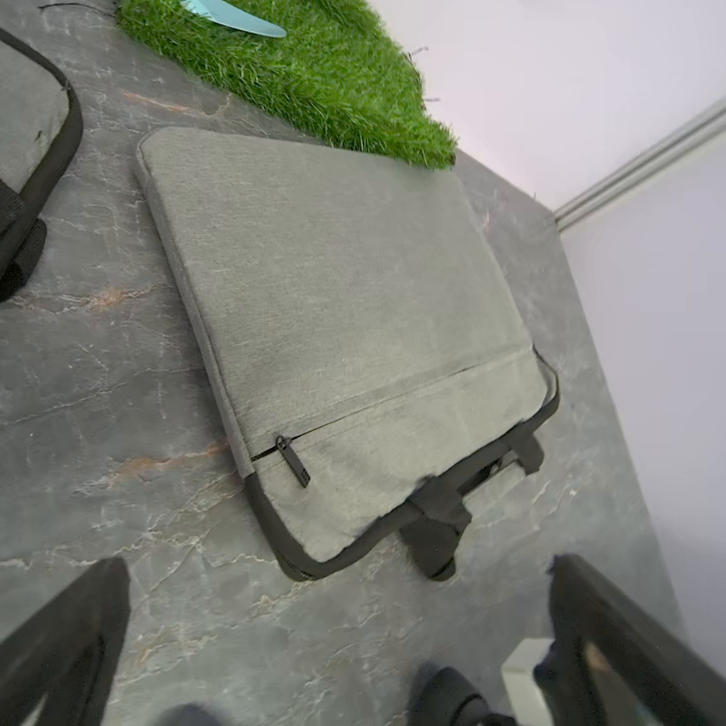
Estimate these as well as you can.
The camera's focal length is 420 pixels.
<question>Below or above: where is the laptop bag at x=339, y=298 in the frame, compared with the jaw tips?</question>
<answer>above</answer>
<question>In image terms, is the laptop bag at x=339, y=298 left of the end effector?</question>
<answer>no</answer>
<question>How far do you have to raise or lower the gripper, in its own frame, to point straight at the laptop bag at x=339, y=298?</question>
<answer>down 0.030 m</answer>
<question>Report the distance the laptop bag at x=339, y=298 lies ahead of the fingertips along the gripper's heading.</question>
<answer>0.241 m</answer>
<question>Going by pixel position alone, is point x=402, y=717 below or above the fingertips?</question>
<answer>below</answer>
